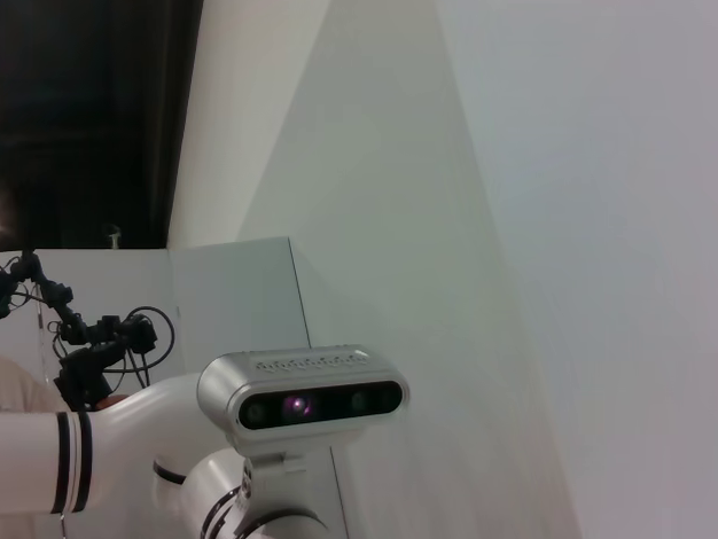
The spot at column 532, row 317: less than 2000mm from camera? Yes or no? Answer: yes
Work out which of the spot at column 341, row 212 and the spot at column 663, row 453 is closer to the camera. Answer: Comparing the spot at column 341, row 212 with the spot at column 663, row 453, the nearer to the camera is the spot at column 663, row 453.
Which has more distance from the camera: the spot at column 710, row 431 or the spot at column 540, row 34? Answer: Of the pair the spot at column 540, row 34 and the spot at column 710, row 431, the one farther out is the spot at column 540, row 34.
Distance of the spot at column 369, row 297 from the lens? Answer: The spot at column 369, row 297 lies at roughly 1619mm from the camera.
